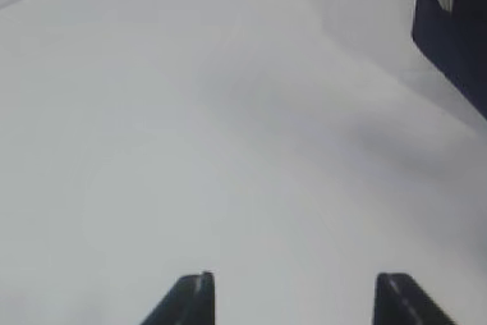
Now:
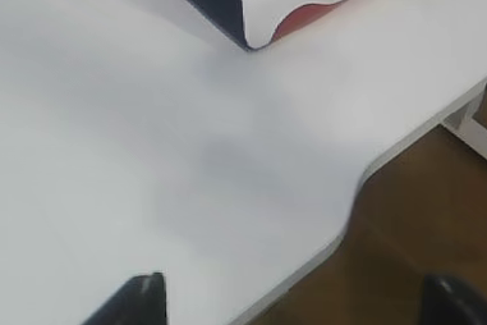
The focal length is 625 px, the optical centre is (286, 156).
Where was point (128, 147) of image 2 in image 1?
hidden
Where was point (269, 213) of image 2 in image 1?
out of view
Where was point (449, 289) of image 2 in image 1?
on the gripper
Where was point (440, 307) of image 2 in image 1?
on the gripper
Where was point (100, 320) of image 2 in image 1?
on the gripper
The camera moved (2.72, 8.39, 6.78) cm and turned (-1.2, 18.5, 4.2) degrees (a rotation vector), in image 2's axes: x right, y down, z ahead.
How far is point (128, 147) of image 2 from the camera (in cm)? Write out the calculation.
Same point in image 1: hidden, so can't triangulate
Estimated depth ≈ 30.0 cm
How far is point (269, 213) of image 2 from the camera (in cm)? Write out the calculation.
Same point in image 1: out of view, so can't triangulate
Estimated depth ≈ 28.3 cm
